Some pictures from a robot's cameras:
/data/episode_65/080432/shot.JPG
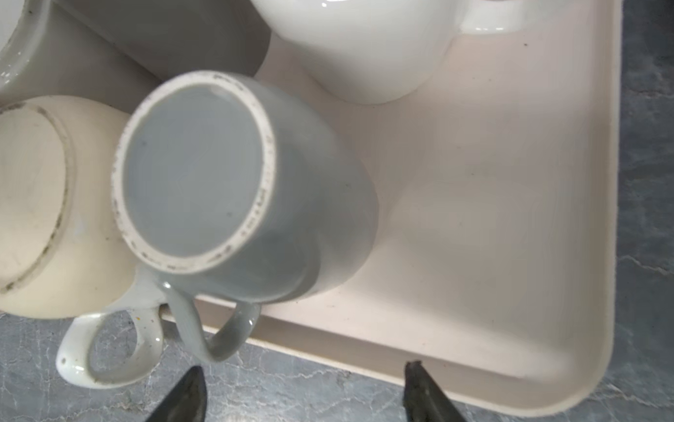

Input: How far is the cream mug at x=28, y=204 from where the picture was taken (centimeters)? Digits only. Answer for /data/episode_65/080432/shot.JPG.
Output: 10.8
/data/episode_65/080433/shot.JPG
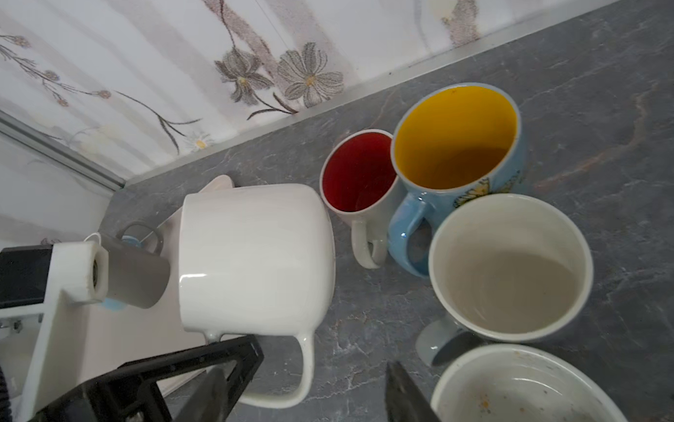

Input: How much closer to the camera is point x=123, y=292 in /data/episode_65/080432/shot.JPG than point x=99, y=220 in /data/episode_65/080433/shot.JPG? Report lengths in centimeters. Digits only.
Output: 62.6
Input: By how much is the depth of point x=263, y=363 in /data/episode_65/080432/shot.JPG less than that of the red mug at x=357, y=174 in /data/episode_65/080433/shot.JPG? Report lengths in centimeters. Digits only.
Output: 16.9
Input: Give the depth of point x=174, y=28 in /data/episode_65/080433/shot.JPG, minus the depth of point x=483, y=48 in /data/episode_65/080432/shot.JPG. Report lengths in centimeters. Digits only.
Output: 27.0
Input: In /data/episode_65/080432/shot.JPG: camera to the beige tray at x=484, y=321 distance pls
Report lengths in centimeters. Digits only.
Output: 15.9
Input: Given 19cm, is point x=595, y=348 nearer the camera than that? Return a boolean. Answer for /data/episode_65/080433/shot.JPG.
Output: False
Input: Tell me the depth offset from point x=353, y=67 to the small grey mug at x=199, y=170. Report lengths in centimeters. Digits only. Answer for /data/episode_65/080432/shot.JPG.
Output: -5.1
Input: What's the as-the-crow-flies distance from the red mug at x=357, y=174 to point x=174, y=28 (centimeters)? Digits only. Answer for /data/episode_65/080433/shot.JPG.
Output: 34.2
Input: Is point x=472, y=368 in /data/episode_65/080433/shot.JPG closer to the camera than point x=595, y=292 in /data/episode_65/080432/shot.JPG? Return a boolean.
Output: False
